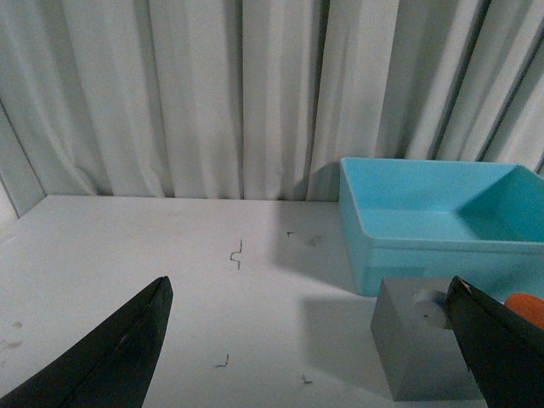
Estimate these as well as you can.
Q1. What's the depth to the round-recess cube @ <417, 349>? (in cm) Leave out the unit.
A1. 28.5

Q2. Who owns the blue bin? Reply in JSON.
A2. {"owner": null, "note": "can't tell from the photo"}

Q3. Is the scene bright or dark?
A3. Fairly bright, with soft shadows.

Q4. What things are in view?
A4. A blue bin, a grey block, part of an orange object, a white table, pale curtains and two dark gripper fingers.

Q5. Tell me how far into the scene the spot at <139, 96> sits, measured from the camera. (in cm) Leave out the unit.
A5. 54.0

